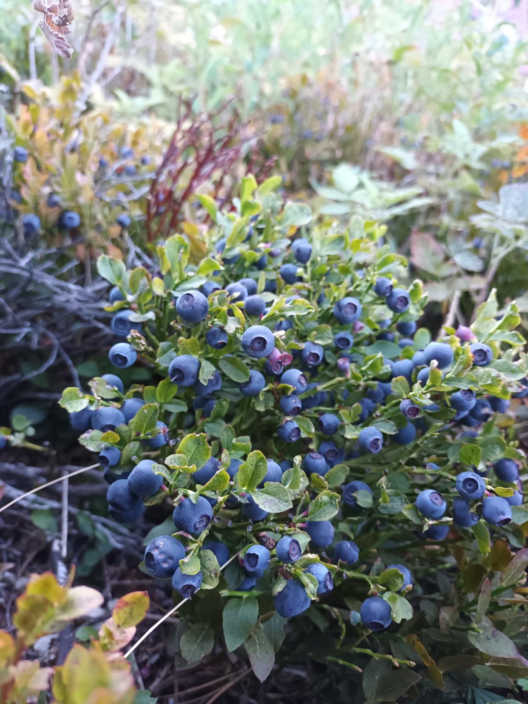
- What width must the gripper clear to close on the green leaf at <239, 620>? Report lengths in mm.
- 7 millimetres
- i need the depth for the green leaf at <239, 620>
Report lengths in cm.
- 14.3 centimetres
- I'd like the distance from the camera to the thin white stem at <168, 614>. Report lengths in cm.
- 14.2 centimetres
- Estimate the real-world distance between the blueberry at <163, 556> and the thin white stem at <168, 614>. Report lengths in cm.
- 2.0 centimetres
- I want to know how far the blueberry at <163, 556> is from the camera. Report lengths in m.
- 0.130 metres
